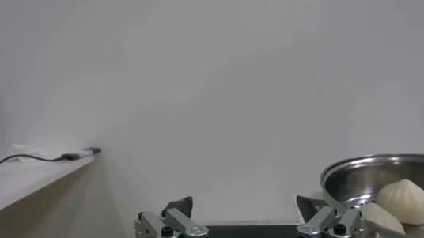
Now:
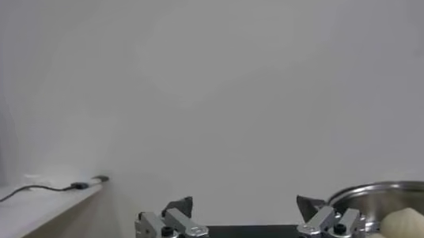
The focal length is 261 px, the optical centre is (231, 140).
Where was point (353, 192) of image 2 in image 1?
[350, 164]
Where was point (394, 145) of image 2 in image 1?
[393, 119]
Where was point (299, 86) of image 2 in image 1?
[298, 55]
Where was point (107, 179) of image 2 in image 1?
[99, 151]
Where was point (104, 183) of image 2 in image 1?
[96, 154]
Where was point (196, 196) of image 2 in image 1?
[190, 168]
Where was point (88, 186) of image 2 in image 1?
[79, 157]
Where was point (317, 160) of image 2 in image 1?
[314, 133]
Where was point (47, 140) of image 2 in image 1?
[34, 109]
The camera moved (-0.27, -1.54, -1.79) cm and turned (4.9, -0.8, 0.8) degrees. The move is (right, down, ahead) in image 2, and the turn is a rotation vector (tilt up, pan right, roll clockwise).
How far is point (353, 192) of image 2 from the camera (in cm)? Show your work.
In image 1: (350, 164)
Lens distortion: small
Corrected for the turn = (350, 164) rotated by (-4.9, 0.8, -0.8) degrees = (356, 185)
Disparity in y = 185 − 192 = -7 px, too small to triangulate
Estimated depth ≈ 44.5 cm
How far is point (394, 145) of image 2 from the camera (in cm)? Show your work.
In image 1: (393, 119)
Lens distortion: small
Corrected for the turn = (393, 119) rotated by (-4.9, 0.8, -0.8) degrees = (397, 139)
Disparity in y = 139 − 145 = -6 px, too small to triangulate
Estimated depth ≈ 62.3 cm
